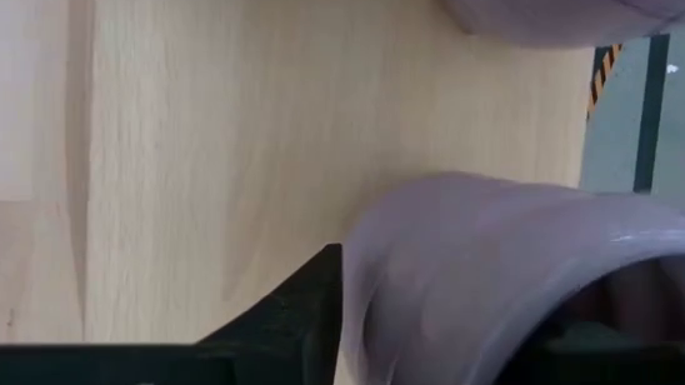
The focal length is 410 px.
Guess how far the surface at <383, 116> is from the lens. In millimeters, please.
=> about 160 millimeters
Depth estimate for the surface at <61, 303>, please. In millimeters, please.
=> about 286 millimeters
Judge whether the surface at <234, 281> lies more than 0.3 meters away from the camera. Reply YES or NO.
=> NO
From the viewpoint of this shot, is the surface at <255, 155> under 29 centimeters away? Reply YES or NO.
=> YES
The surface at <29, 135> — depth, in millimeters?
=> about 274 millimeters
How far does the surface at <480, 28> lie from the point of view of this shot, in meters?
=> about 0.146 meters
